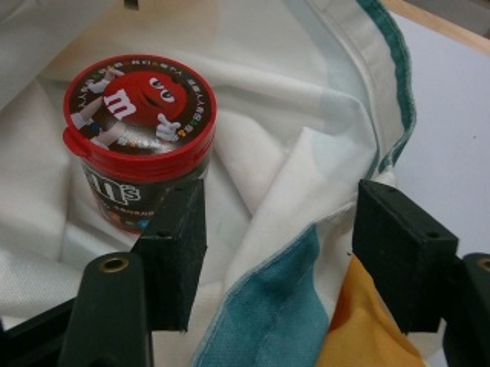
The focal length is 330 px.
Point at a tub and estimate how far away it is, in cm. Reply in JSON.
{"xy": [137, 115], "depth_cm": 13.6}
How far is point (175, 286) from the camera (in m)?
0.073
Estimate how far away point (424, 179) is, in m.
0.254
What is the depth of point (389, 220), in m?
0.083
